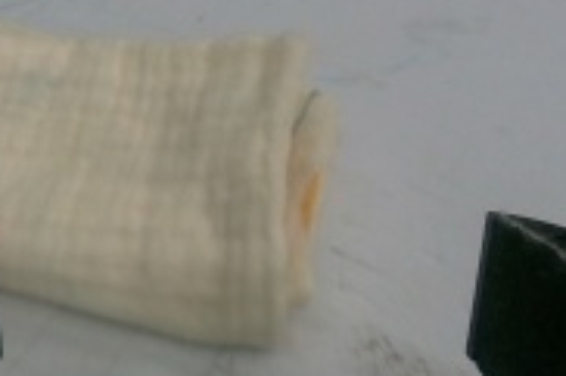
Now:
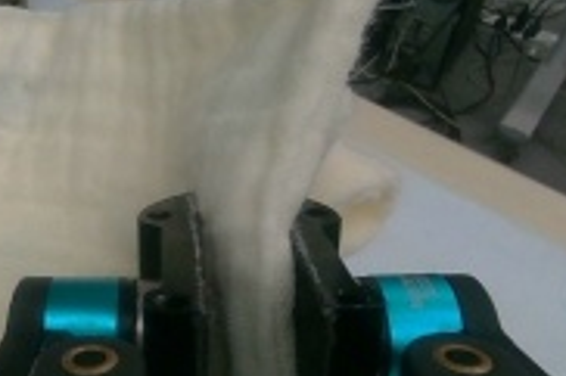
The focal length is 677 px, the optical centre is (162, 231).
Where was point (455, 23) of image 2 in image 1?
out of view
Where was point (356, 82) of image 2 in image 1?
out of view
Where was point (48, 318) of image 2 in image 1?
on the gripper
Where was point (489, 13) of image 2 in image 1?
out of view
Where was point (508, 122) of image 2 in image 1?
out of view
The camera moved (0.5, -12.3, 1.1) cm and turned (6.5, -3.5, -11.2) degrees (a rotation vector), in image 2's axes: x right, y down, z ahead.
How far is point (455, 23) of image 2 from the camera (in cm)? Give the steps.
Match in image 1: out of view, so can't triangulate
Depth ~ 155.8 cm
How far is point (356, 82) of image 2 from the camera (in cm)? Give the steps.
Match in image 1: out of view, so can't triangulate
Depth ~ 169.7 cm
